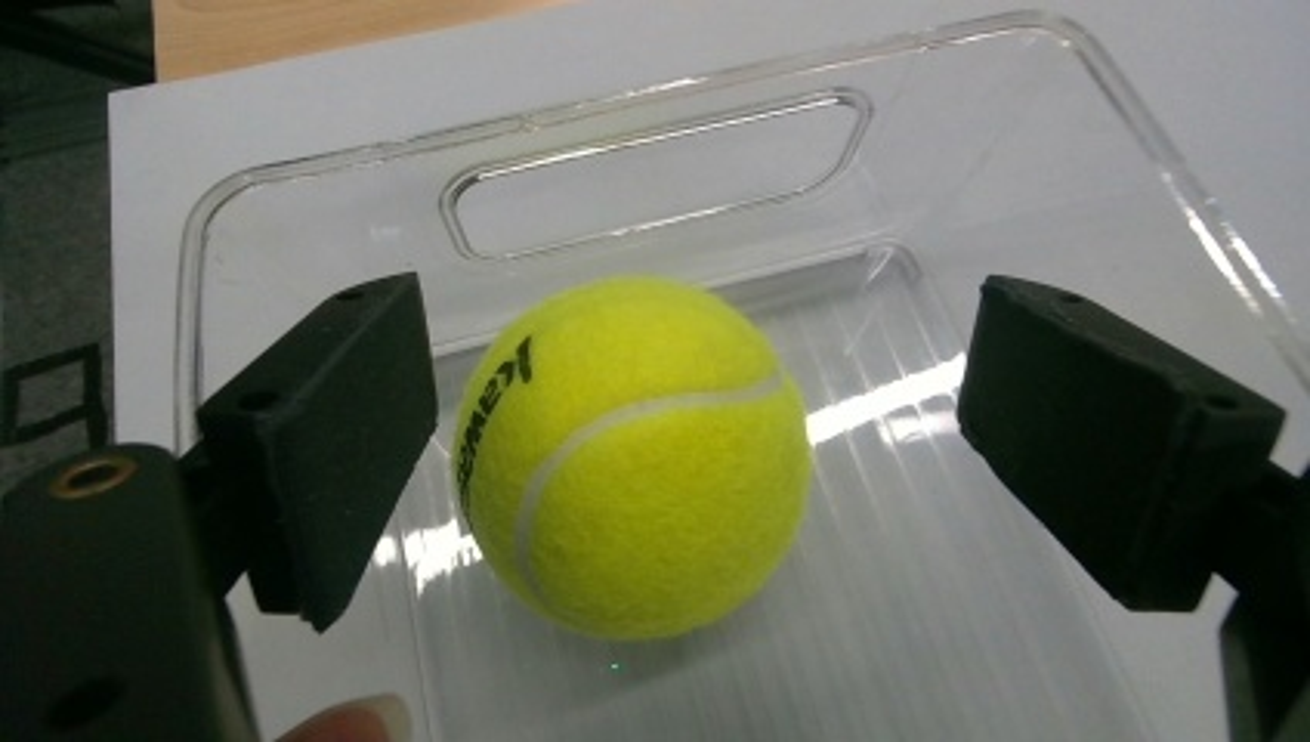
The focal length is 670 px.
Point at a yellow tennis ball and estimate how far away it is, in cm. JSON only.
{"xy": [631, 456], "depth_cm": 10.3}
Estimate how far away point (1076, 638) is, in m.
0.153
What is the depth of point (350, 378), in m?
0.080
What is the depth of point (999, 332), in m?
0.093
